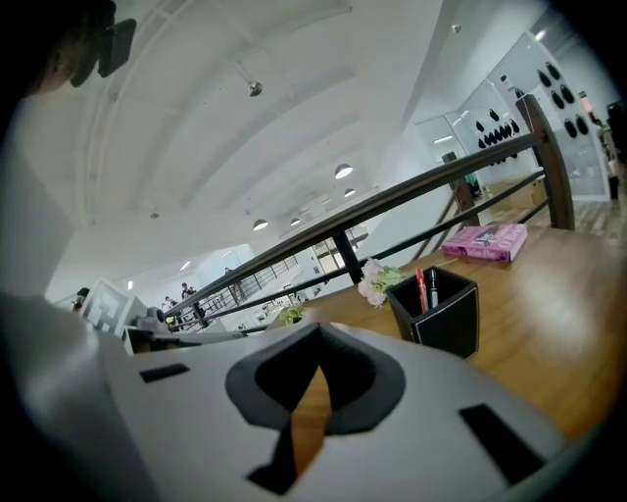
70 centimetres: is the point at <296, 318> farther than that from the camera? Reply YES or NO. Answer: NO
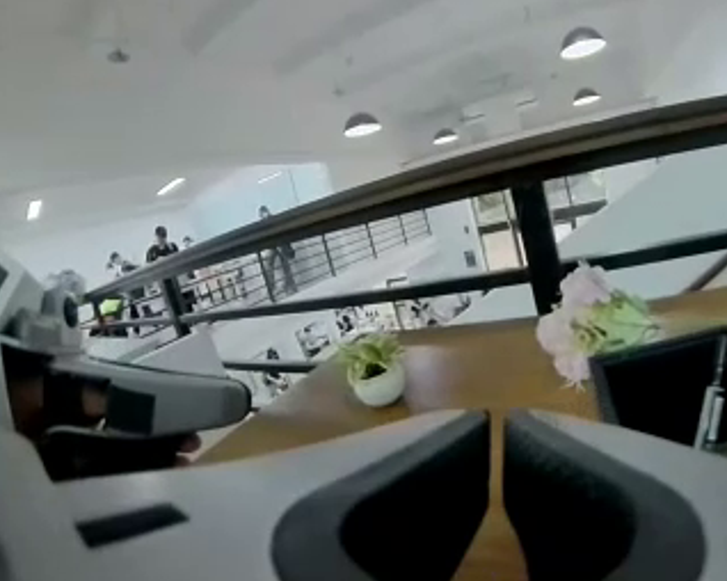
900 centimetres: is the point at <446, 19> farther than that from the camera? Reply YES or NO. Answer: NO
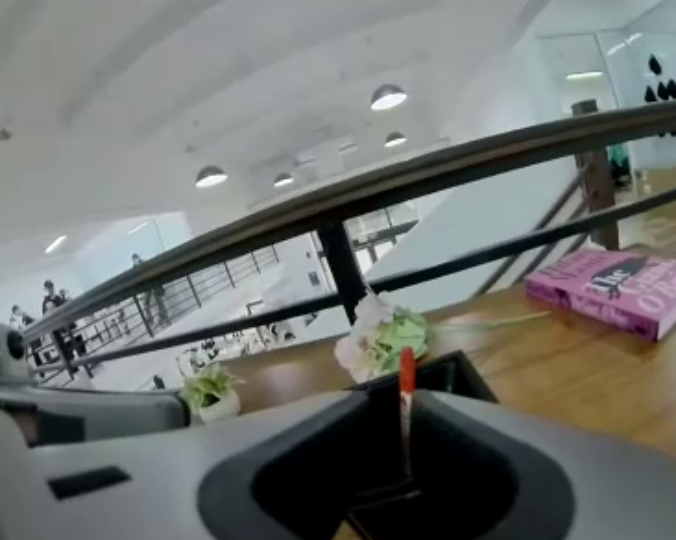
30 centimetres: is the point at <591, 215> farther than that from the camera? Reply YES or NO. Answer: YES
